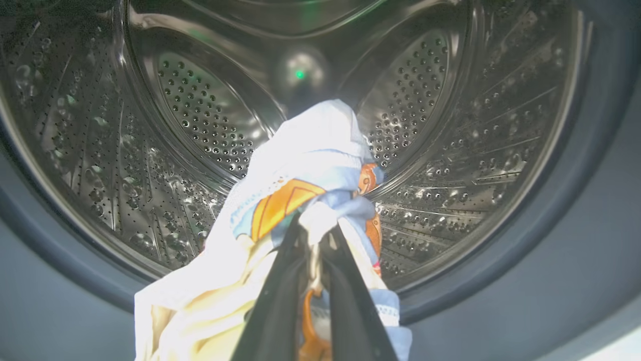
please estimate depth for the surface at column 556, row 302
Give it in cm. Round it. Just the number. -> 11
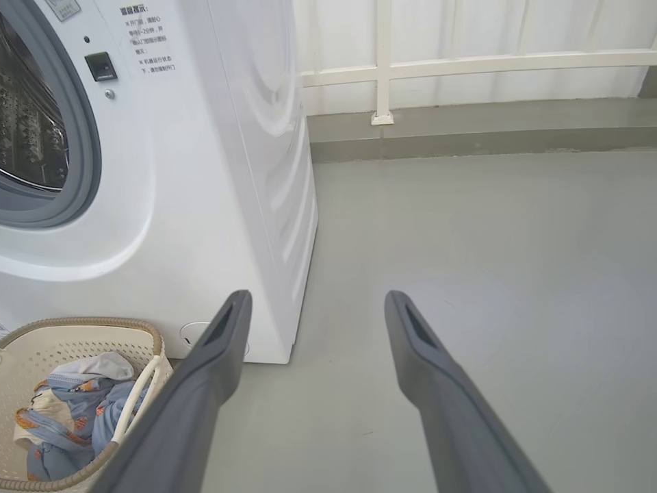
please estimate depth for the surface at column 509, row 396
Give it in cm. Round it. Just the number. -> 48
